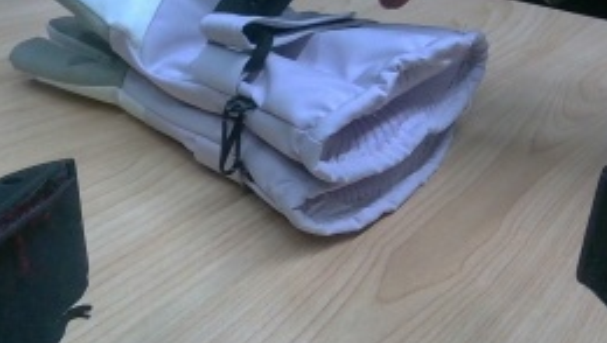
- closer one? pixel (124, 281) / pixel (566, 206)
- pixel (124, 281)
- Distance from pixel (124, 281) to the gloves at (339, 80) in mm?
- approx. 103 millimetres
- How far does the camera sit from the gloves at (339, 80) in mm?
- approx. 183 millimetres
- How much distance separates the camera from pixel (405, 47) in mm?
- approx. 187 millimetres
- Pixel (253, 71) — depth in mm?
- approx. 190 millimetres
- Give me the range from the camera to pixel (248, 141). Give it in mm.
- approx. 191 millimetres
